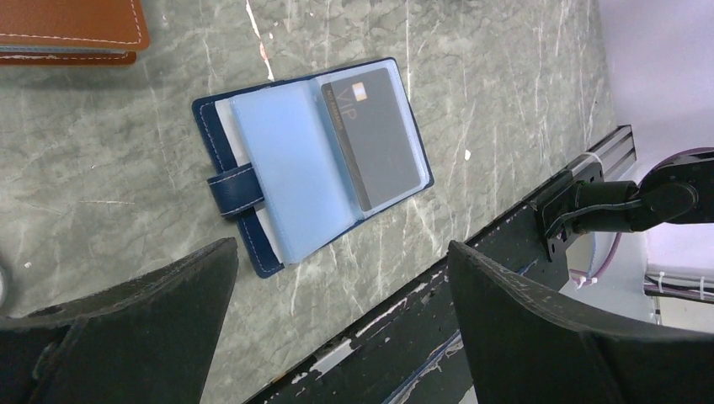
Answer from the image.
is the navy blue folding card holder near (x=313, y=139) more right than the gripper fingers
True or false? False
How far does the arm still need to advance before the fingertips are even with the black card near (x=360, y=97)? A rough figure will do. 12 cm
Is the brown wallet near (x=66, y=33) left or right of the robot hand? Left
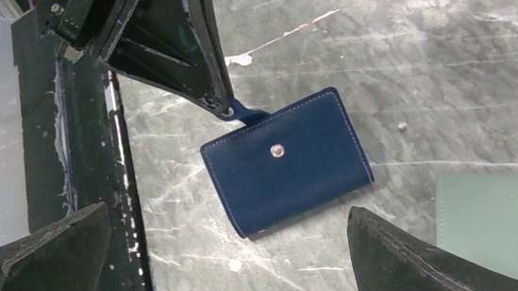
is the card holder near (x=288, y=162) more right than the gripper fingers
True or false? True
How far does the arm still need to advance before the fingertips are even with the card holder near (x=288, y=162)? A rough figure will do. 11 cm
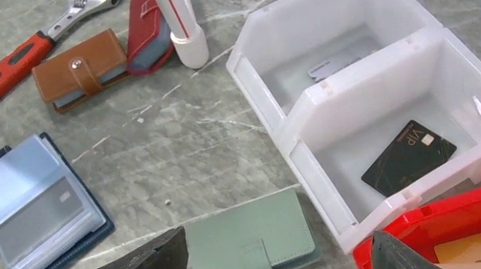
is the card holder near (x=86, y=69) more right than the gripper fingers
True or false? False
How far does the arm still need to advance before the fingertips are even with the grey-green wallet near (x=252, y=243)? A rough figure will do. 11 cm
